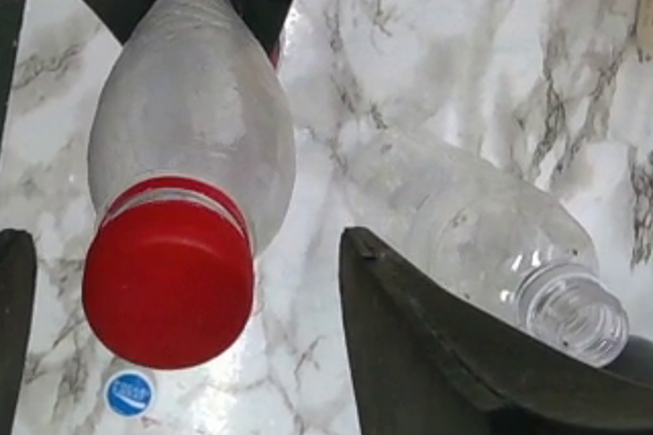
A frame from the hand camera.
Does the plain bottle seen at 192,137 need moving right or left to be centred horizontally in the frame?
1. right
2. left
1
If we drive the gripper forward 3 in, do the fingertips go past the point where they'd be even with the plain bottle seen at 192,137?
1. Yes
2. No
1
From the plain bottle seen at 192,137, in which camera directions and by how much does the red cap seen at 168,260 lie? Left/right, up/down, forward/back please.
1. left by 0.1 in, then down by 0.9 in, then back by 1.6 in
2. left by 0.1 in, then up by 0.9 in, then back by 1.6 in
1
